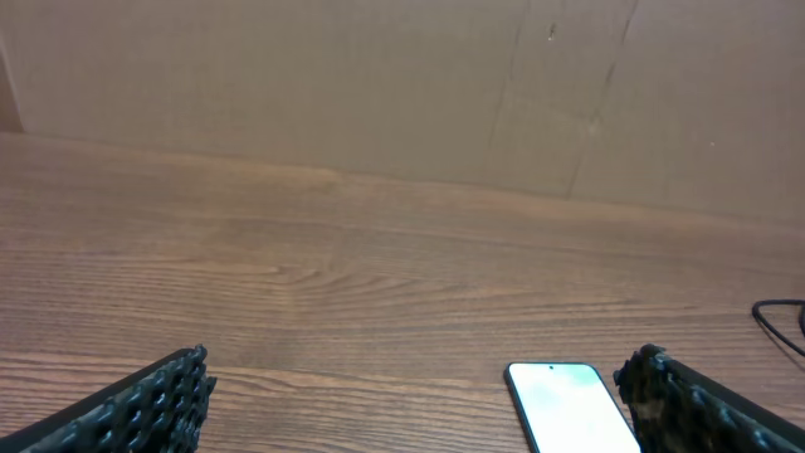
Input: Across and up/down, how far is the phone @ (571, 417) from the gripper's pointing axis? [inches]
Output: 4.7in right, 6.8in down
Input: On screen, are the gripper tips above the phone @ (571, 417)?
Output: yes
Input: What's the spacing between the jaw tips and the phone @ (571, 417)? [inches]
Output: approx. 9.6in
